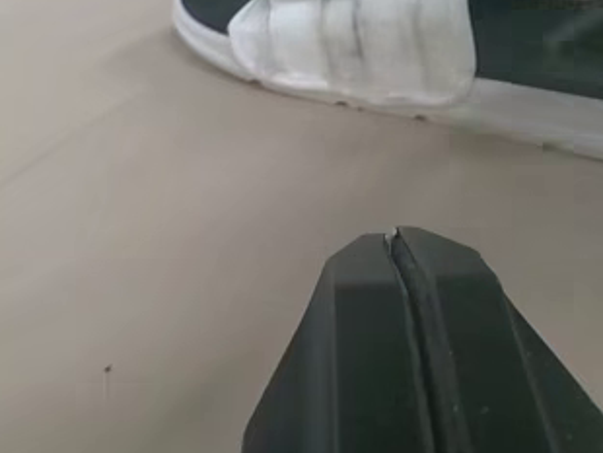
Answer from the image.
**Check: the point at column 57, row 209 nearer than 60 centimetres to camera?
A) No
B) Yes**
B

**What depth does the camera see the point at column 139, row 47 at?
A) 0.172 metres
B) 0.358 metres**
B

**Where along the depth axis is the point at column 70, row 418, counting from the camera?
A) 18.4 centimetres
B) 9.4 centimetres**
A

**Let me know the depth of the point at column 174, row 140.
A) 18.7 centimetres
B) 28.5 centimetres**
B

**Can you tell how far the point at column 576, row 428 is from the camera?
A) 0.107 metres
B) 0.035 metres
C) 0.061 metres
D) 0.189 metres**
C

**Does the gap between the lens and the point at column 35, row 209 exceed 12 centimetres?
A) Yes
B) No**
A

